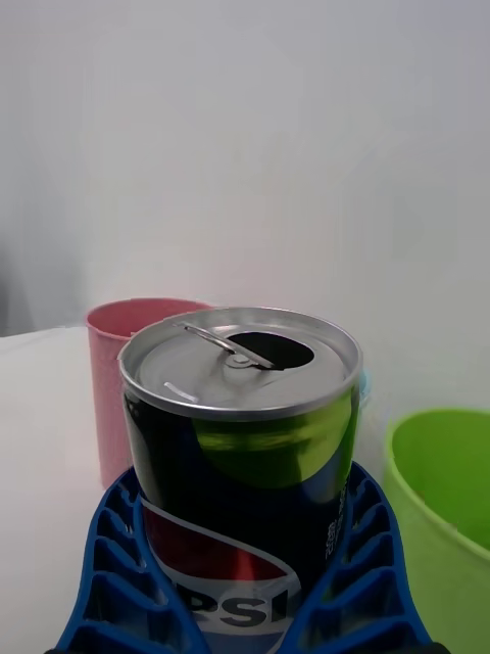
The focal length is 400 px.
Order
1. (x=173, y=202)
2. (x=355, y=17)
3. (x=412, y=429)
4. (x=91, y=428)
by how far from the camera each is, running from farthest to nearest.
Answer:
(x=173, y=202)
(x=91, y=428)
(x=355, y=17)
(x=412, y=429)

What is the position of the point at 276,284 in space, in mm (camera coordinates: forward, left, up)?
(579, -51, 65)

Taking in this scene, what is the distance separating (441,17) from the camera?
0.37 meters

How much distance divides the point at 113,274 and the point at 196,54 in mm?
483

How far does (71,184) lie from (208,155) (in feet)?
1.62

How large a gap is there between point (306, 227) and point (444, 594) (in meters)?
0.42

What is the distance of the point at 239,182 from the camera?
59.1 cm

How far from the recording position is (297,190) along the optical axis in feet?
1.71

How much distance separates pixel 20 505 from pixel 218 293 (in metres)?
0.40

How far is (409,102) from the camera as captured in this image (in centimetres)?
40.5

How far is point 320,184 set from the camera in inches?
19.54

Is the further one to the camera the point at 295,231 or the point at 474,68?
the point at 295,231

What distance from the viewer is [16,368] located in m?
0.81

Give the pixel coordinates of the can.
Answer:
(246, 460)

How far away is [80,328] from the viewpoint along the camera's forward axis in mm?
1060

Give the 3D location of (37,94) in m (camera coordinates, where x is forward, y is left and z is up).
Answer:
(0.980, 0.503, 0.582)

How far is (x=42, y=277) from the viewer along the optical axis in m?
1.22

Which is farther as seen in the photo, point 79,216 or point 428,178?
point 79,216
